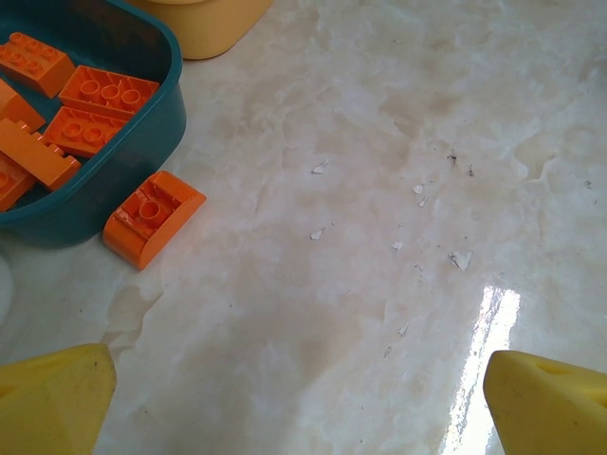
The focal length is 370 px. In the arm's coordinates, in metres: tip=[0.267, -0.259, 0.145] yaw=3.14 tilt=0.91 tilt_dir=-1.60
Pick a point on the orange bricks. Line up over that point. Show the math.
Orange bricks: at (95, 95)
Where the gripper would land: (292, 393)
Gap right in the image ≈ -0.144 m
Gap up in the image ≈ 0.194 m
Image right, in the arm's axes = (cos(yaw), sin(yaw)) = (cos(3.14), sin(3.14)) = (-1.000, 0.002)
Image up, in the arm's axes = (-sin(yaw), cos(yaw)) = (-0.002, -1.000)
Move = gap right × image right + gap up × image up = -0.144 × (-1.000, 0.002) + 0.194 × (-0.002, -1.000) = (0.144, -0.194) m
Goal = tip + move = (0.267, -0.259) + (0.144, -0.194) = (0.411, -0.453) m
Length of the move = √(0.144² + (-0.194)²) = 0.242 m
Lined up to begin with (within 0.02 m)? 0.242 ≥ 0.02, so no
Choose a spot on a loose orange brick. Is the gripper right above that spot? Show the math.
Loose orange brick: at (151, 217)
Where the gripper would land: (292, 393)
Gap right in the image ≈ -0.088 m
Gap up in the image ≈ 0.098 m
Image right, in the arm's axes = (cos(yaw), sin(yaw)) = (cos(3.14), sin(3.14)) = (-1.000, 0.002)
Image up, in the arm's axes = (-sin(yaw), cos(yaw)) = (-0.002, -1.000)
Move = gap right × image right + gap up × image up = -0.088 × (-1.000, 0.002) + 0.098 × (-0.002, -1.000) = (0.088, -0.098) m
Goal = tip + move = (0.267, -0.259) + (0.088, -0.098) = (0.355, -0.357) m
Length of the move = √(0.088² + (-0.098)²) = 0.132 m
Lined up (within 0.02 m)? 0.132 ≥ 0.02, so no
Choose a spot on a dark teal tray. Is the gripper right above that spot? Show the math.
Dark teal tray: at (160, 132)
Where the gripper would land: (292, 393)
Gap right in the image ≈ -0.083 m
Gap up in the image ≈ 0.144 m
Image right, in the arm's axes = (cos(yaw), sin(yaw)) = (cos(3.14), sin(3.14)) = (-1.000, 0.002)
Image up, in the arm's axes = (-sin(yaw), cos(yaw)) = (-0.002, -1.000)
Move = gap right × image right + gap up × image up = -0.083 × (-1.000, 0.002) + 0.144 × (-0.002, -1.000) = (0.083, -0.144) m
Goal = tip + move = (0.267, -0.259) + (0.083, -0.144) = (0.350, -0.403) m
Length of the move = √(0.083² + (-0.144)²) = 0.166 m
Lined up (within 0.02 m)? 0.166 ≥ 0.02, so no
